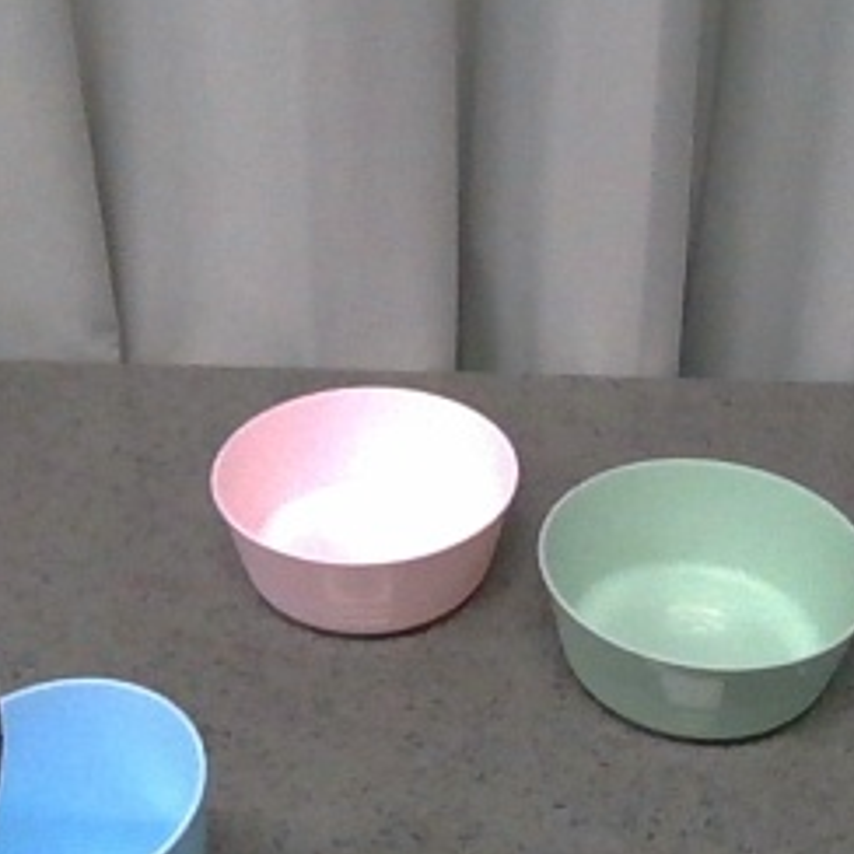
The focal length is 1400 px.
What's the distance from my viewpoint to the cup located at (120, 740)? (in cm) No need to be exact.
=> Approx. 40 centimeters
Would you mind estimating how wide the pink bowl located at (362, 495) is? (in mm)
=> Approx. 114 millimeters
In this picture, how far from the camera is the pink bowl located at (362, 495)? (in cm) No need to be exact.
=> Approx. 60 centimeters
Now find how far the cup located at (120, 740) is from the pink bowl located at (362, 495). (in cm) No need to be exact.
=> Approx. 22 centimeters
